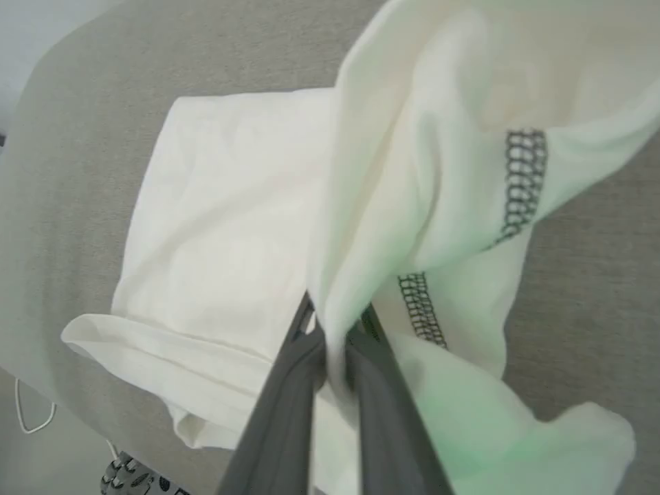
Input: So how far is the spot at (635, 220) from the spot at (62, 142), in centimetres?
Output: 46.2 cm.
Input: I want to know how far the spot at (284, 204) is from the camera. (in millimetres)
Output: 191 mm.
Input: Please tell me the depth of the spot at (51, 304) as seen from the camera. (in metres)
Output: 0.301 m.
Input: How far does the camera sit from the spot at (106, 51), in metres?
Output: 0.362 m.
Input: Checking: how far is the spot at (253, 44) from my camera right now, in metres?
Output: 0.251 m.
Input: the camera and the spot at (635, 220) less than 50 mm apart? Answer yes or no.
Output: No.
